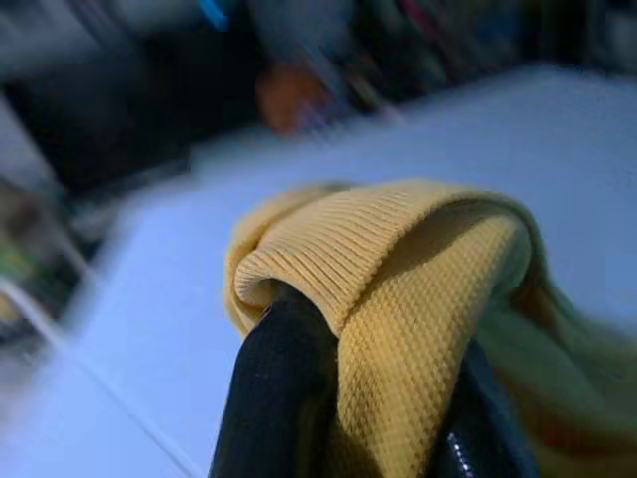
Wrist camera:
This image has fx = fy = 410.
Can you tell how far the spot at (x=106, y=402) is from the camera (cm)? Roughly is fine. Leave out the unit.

32

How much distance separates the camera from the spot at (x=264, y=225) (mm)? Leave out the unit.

101

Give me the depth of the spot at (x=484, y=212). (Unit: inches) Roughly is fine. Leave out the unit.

3

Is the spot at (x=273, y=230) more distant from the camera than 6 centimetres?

Yes.

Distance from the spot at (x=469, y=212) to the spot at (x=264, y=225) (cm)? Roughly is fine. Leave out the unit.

5

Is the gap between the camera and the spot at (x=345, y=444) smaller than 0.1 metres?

Yes.

